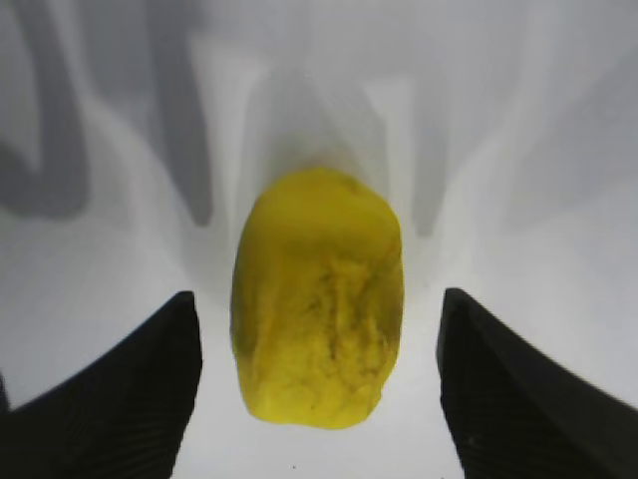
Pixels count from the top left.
Input: Between the surface at (x=271, y=344) and the spot at (x=320, y=330), what's the distance?
Output: 0.012m
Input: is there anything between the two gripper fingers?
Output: Yes, there is.
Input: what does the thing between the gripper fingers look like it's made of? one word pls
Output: Foam
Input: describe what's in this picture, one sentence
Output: A rounded yellow object with a lumpy lower part sits on a pale surface between two dark gripper fingers, with soft grey shadows behind it.
